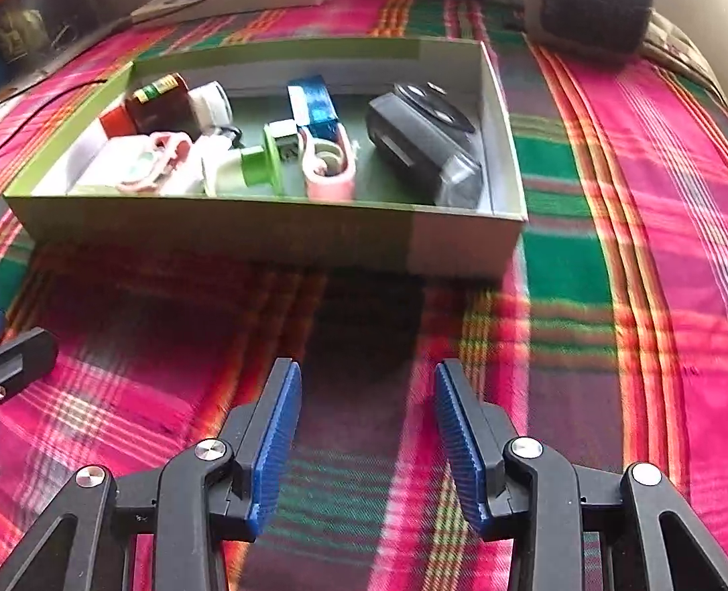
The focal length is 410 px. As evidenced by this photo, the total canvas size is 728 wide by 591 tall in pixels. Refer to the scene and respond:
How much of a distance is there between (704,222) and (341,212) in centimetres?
19.9

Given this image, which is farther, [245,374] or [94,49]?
[94,49]

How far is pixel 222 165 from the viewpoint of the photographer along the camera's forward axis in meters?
0.16

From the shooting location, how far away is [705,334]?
13.1 centimetres

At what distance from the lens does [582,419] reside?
119 mm

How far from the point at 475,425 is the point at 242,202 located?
10.0cm

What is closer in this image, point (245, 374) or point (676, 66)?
point (245, 374)

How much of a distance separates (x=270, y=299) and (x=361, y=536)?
0.09m

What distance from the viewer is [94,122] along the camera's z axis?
0.672ft

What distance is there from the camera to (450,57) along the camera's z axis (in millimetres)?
209

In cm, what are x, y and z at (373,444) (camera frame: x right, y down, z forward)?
(0.3, 4.6, 12.1)

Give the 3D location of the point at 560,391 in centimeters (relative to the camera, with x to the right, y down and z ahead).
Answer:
(6.6, 3.3, 12.6)

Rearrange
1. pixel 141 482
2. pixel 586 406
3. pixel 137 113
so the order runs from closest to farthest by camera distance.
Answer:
1. pixel 141 482
2. pixel 586 406
3. pixel 137 113

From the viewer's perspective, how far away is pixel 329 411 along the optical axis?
0.13 metres

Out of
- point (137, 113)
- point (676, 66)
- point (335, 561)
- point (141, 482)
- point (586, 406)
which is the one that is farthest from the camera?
point (676, 66)

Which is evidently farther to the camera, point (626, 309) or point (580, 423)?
point (626, 309)

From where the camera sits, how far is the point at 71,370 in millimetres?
134

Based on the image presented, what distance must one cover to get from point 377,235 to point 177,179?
10.5 cm

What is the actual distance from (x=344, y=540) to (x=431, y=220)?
0.10 metres

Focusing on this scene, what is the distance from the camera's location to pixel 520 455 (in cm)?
7.6

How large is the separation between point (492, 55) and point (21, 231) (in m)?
0.36

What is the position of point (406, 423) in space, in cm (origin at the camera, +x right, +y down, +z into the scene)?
(1.3, 4.0, 12.4)

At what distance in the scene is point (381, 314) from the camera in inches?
5.76
